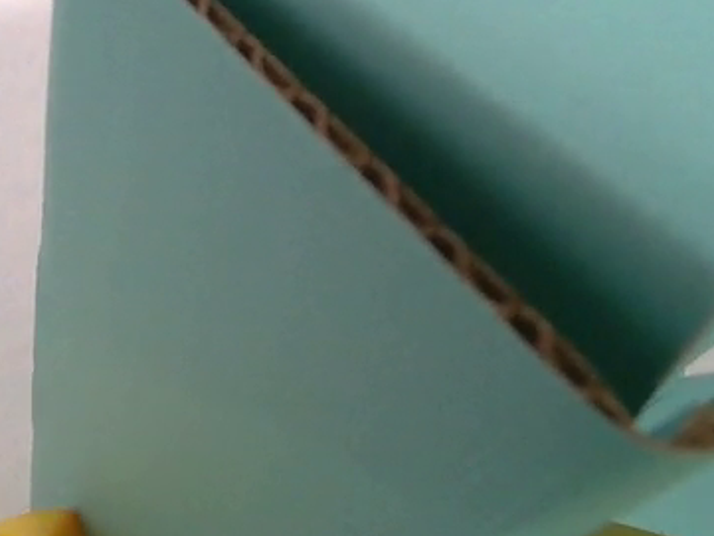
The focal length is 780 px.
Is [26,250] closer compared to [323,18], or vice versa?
[323,18]

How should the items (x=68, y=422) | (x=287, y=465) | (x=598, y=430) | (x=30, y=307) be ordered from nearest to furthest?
1. (x=598, y=430)
2. (x=287, y=465)
3. (x=68, y=422)
4. (x=30, y=307)

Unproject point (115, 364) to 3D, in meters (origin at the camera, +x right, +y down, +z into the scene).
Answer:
(-0.024, 0.010, 0.076)

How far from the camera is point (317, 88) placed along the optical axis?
0.185 ft

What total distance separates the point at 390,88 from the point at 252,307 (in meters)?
0.020

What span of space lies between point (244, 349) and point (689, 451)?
0.110ft

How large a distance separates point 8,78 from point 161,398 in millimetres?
105

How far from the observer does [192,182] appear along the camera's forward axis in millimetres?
59

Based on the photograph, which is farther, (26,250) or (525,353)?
(26,250)

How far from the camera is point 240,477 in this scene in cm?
6.9

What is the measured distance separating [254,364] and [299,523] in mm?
15

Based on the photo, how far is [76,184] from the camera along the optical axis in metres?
0.070

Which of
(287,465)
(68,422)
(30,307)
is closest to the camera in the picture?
(287,465)

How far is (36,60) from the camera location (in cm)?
15.4

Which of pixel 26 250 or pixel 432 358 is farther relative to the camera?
pixel 26 250

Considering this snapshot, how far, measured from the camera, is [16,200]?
138 mm

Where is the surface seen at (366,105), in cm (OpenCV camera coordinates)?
(0.1, -1.1, 5.4)

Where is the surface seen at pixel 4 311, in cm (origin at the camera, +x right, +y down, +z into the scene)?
(-6.0, 0.7, 12.7)

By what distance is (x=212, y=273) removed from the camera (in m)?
0.061

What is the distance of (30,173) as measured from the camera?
0.465 feet

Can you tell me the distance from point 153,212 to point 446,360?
0.094 feet

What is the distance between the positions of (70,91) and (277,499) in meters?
0.040

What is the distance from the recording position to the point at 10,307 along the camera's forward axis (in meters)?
0.128
